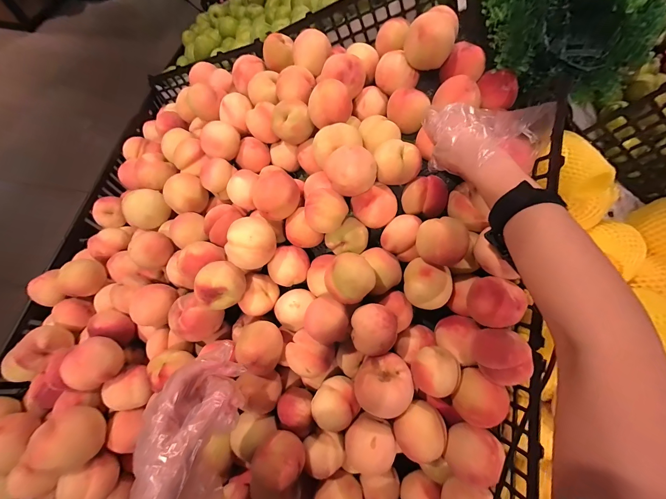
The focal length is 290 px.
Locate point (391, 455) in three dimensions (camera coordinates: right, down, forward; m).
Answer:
(0.078, 0.276, 0.385)

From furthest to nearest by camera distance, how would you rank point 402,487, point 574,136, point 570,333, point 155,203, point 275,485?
point 155,203
point 402,487
point 574,136
point 275,485
point 570,333

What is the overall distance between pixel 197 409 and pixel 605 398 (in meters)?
0.313

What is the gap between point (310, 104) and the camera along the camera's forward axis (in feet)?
1.491

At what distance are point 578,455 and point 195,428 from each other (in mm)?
285

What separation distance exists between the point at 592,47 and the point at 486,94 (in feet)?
0.452

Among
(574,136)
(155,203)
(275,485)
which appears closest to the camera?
(275,485)

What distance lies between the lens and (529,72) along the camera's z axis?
46.2 cm

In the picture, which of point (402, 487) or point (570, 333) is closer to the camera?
point (570, 333)

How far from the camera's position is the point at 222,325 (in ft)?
1.601

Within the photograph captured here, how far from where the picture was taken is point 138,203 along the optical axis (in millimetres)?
507

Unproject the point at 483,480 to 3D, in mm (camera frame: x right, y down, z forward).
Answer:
(180, 277, 345)

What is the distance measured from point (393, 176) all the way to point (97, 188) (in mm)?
650

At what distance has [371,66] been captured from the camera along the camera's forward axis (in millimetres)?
513

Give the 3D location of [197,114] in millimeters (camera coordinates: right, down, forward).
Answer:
(-270, -270, 576)

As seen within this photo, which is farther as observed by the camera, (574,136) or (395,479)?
(395,479)

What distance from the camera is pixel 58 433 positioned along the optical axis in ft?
1.273

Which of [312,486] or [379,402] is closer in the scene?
[379,402]

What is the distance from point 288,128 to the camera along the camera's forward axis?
1.550 ft

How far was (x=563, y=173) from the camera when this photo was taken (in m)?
0.369

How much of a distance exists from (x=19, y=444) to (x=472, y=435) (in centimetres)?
63.8

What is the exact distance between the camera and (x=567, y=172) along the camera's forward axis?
1.200 ft

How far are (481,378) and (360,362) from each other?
0.547ft
